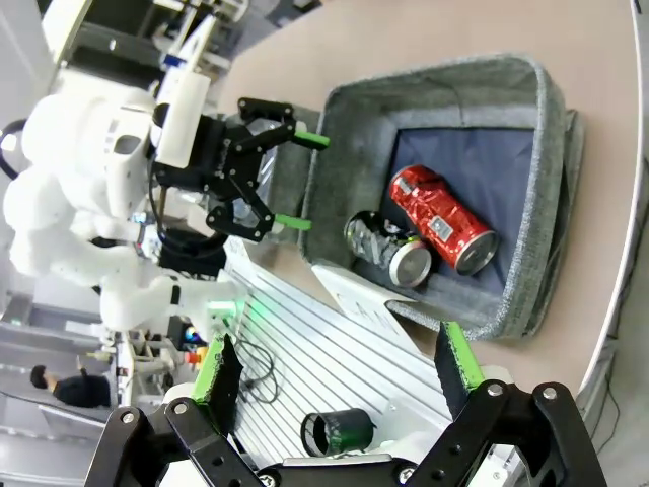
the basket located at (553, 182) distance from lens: 227 mm
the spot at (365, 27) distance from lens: 566 mm
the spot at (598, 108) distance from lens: 257 mm
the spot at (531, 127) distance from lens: 298 mm
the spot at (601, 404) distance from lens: 840 mm
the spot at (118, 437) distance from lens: 80 mm
